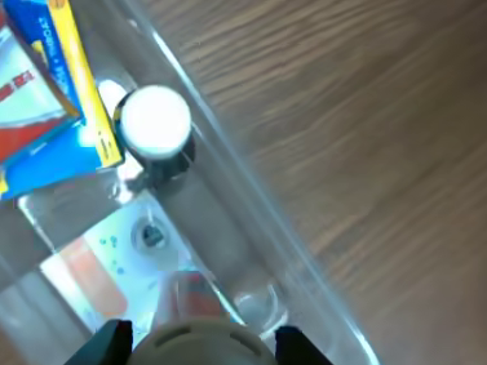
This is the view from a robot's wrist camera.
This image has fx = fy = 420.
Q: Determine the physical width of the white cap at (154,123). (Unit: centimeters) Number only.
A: 2.9
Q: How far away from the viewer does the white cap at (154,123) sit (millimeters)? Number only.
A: 173
